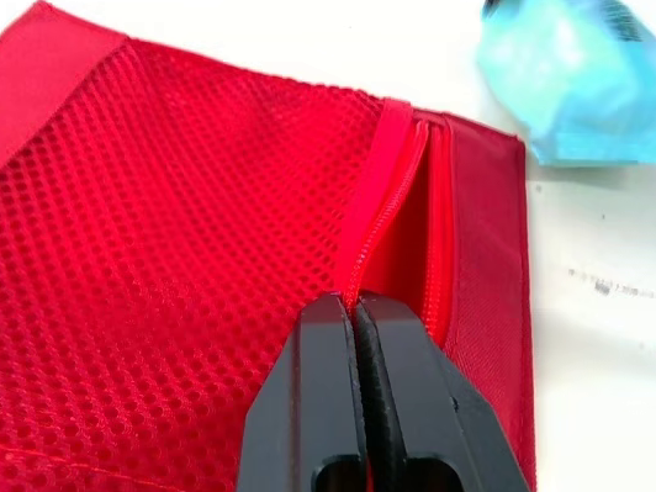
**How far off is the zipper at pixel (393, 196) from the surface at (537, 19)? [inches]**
about 3.5 inches

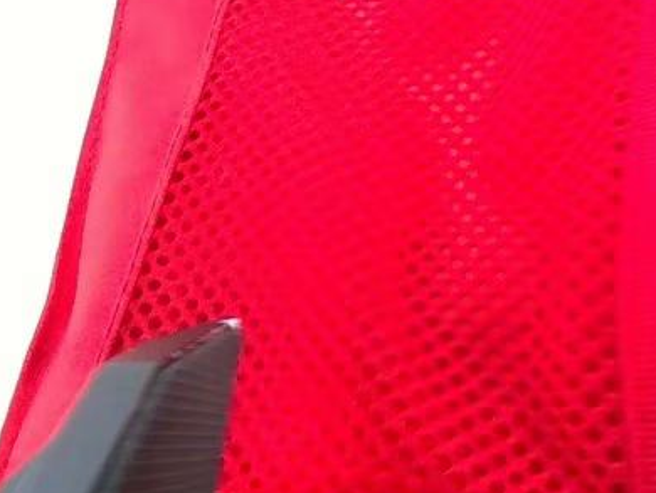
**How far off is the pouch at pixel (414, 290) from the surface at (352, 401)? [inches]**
about 0.9 inches

